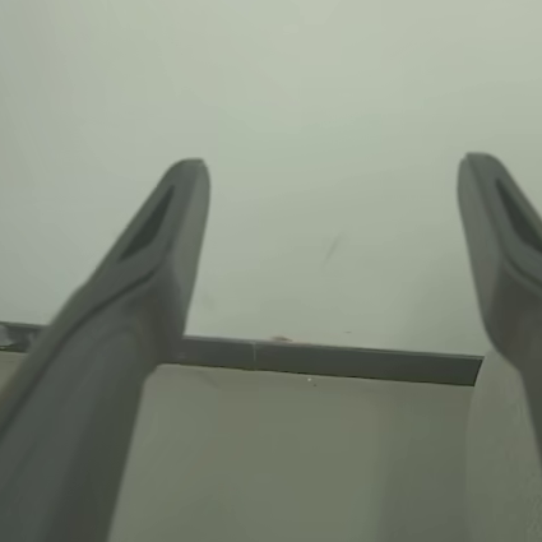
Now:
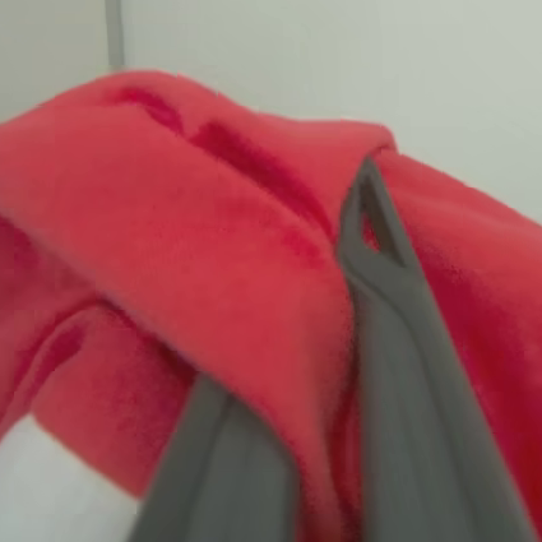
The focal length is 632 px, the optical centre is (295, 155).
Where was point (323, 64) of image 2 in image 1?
[20, 56]
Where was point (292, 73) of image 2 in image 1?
out of view
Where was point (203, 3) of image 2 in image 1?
out of view
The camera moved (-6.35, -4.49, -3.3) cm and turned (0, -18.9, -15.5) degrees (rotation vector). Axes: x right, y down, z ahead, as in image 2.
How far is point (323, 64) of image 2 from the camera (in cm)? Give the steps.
Same point in image 1: (20, 56)
Lens distortion: small
With the camera's turn undone = (20, 56) rotated by (0, 18.9, 15.5) degrees = (274, 25)
Parallax in x = 274 - 323 = -49 px
Pixels from centre = 274 - 295 = -21 px
Depth = (focal length * move right - pixels from centre * move ahead) / parallax = (632 * (-6.35) - (-21) * (-3.3)) / (-49) = (-4013.2 - 69.3) / (-49) = -4082.5 / (-49) = 83.3 cm
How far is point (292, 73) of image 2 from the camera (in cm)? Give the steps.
Same point in image 1: out of view, so can't triangulate
Depth: about 86.6 cm
